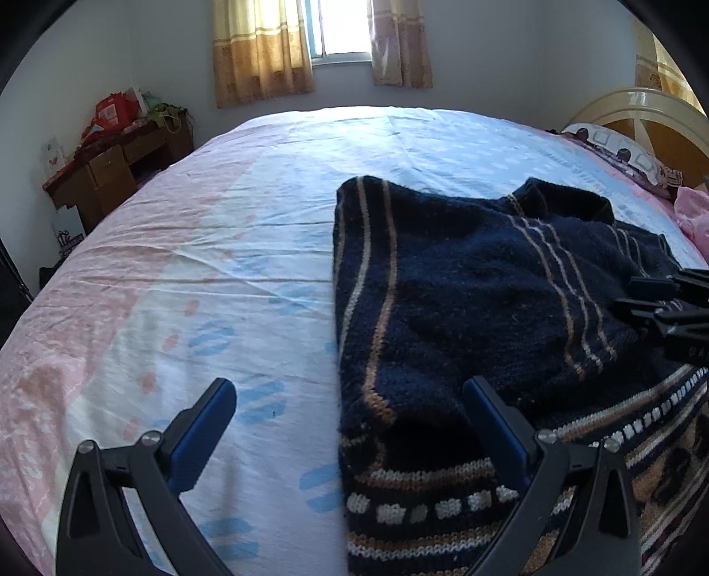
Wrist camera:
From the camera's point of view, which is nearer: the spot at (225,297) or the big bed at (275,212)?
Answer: spot at (225,297)
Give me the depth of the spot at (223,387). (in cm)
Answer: 9.6
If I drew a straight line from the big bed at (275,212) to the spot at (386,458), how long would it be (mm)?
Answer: 234
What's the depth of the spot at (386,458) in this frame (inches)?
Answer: 3.4
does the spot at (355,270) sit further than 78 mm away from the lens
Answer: yes
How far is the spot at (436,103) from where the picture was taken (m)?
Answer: 1.438
